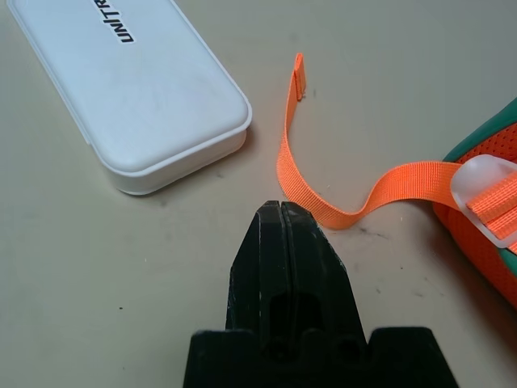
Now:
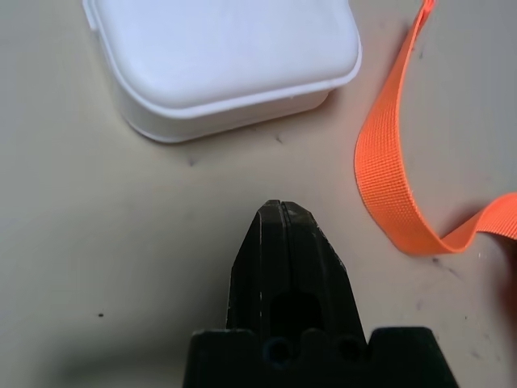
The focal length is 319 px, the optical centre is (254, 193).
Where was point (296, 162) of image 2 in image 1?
[233, 187]
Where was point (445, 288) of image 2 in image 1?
[378, 249]
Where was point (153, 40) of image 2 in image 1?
[119, 137]
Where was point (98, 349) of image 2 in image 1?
[120, 331]
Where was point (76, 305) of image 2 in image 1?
[102, 304]
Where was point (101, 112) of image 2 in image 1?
[100, 187]
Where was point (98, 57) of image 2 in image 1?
[93, 157]
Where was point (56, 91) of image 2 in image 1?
[72, 182]
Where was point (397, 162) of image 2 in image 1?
[297, 166]
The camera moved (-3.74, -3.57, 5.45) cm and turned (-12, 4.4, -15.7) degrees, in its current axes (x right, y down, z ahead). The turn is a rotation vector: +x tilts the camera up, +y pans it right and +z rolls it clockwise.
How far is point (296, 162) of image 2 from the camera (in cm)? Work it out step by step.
Same point in image 1: (233, 187)
Lens distortion: small
With the camera's turn undone = (233, 187) rotated by (12, -4.4, 15.7) degrees = (219, 110)
Shift in x = 219 - 296 = -77 px
Pixels from centre = 219 - 254 = -35 px
Depth = (focal length * move right - pixels from centre * move ahead) / shift = (319 * (-3.74) - (-35) * 5.45) / (-77) = (-1193.06 - (-190.75)) / (-77) = -1002.31 / (-77) = 13.0 cm
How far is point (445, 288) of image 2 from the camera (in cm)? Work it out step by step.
Same point in image 1: (378, 249)
Lens distortion: small
With the camera's turn undone = (378, 249) rotated by (12, -4.4, 15.7) degrees = (338, 208)
Shift in x = 338 - 445 = -107 px
Pixels from centre = 338 - 254 = 84 px
Depth = (focal length * move right - pixels from centre * move ahead) / shift = (319 * (-3.74) - 84 * 5.45) / (-107) = (-1193.06 - 457.8) / (-107) = -1650.86 / (-107) = 15.4 cm
